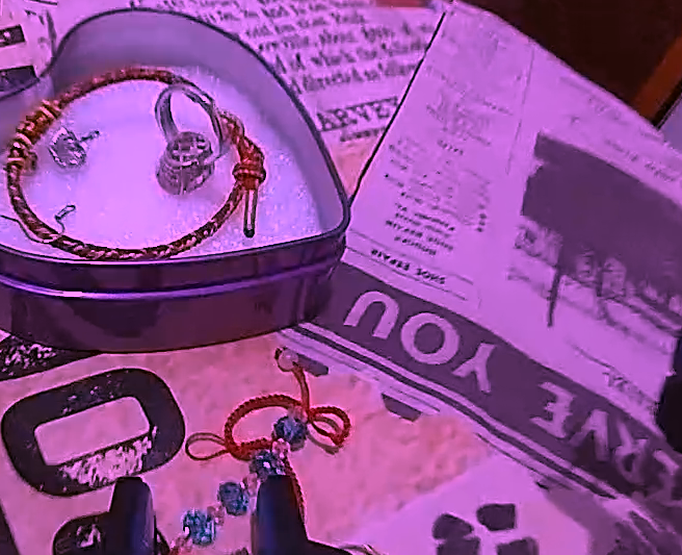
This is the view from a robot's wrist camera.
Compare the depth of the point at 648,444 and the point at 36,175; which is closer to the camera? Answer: point at 36,175
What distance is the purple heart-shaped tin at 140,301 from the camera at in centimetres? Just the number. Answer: 14
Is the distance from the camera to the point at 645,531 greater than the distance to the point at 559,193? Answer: no
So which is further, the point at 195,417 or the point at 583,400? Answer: point at 583,400
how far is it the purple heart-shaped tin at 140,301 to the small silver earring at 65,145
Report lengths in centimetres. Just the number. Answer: 5
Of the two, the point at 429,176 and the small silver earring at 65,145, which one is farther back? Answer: point at 429,176
